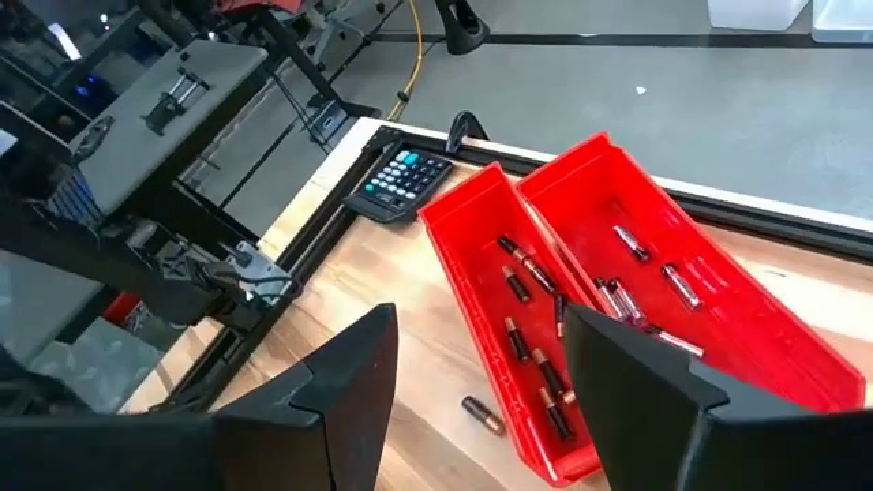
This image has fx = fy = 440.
depth from camera for the black-and-copper battery at pixel (x=478, y=409)
Answer: 445mm.
